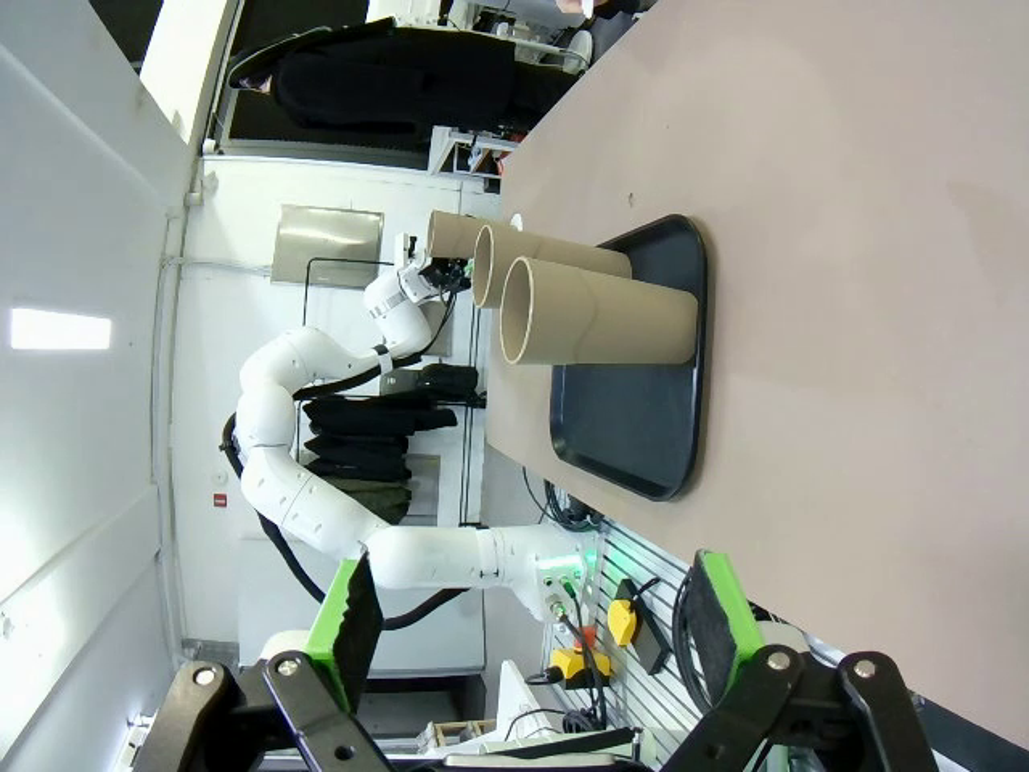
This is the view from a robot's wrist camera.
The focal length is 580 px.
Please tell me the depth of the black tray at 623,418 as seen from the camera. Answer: 616 millimetres.
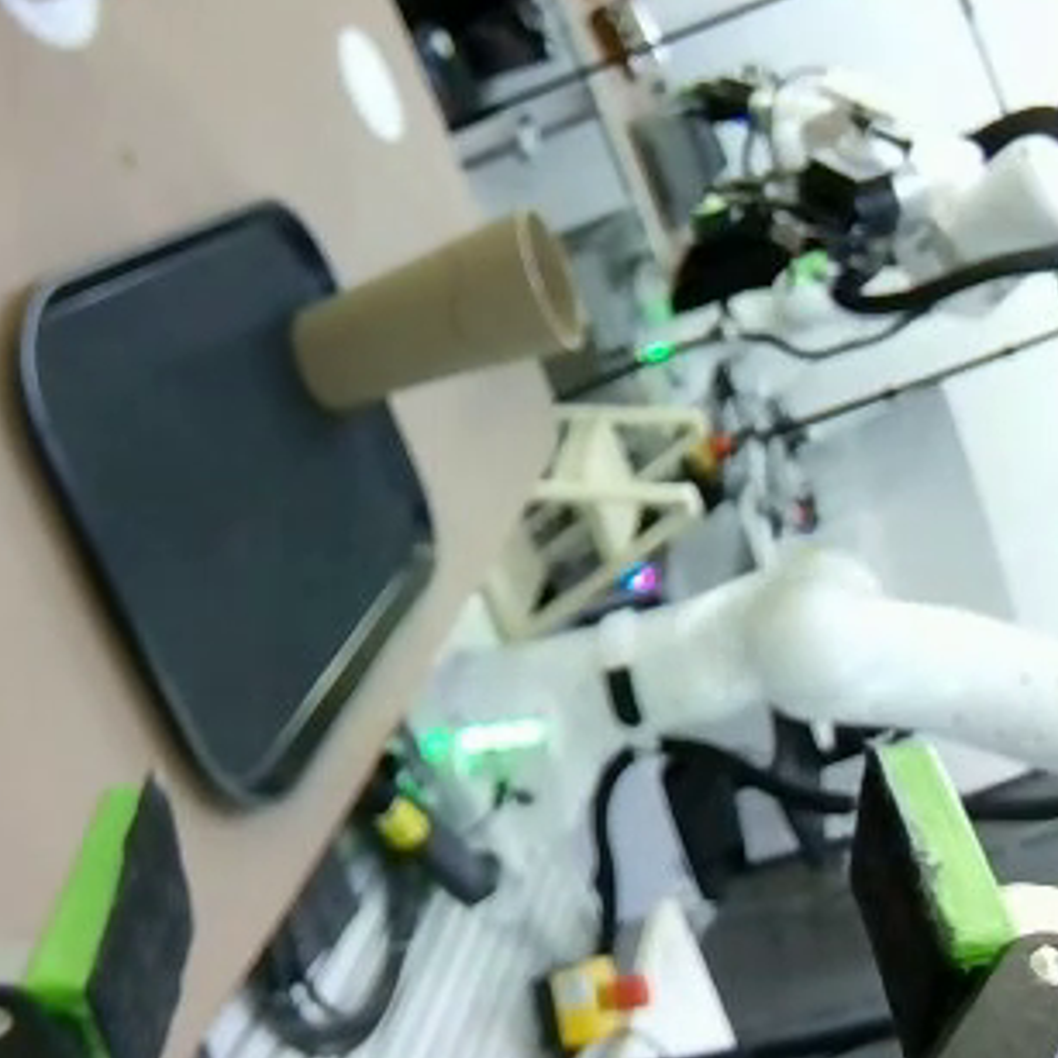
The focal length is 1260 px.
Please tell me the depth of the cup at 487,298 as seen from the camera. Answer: 698 millimetres.
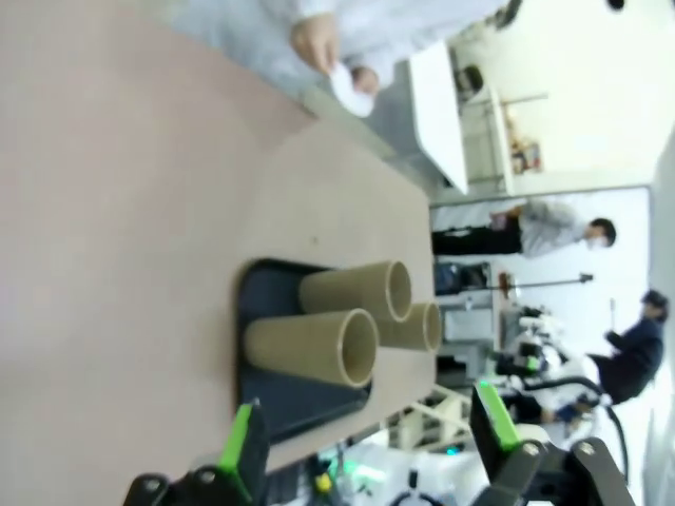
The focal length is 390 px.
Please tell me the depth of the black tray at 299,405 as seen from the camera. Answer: 567 millimetres.
